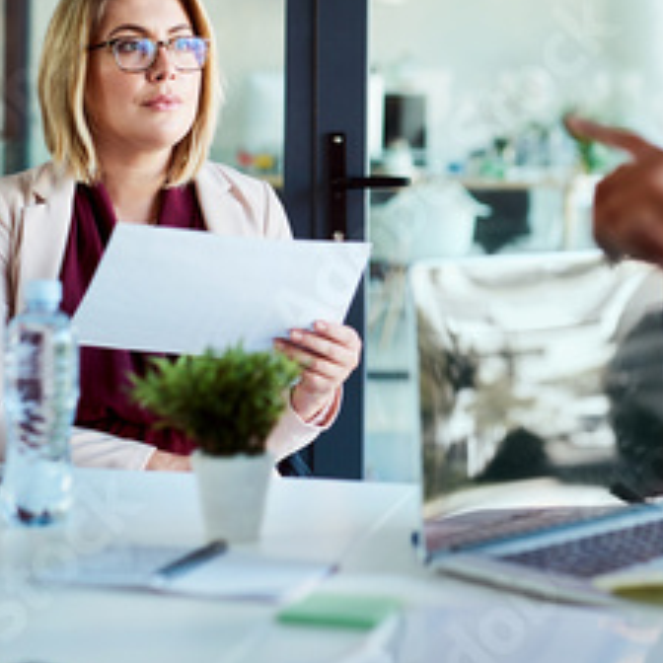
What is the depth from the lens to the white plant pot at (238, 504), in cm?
153.8
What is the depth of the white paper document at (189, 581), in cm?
143.1
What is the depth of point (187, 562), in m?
1.458
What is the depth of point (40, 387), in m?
1.701
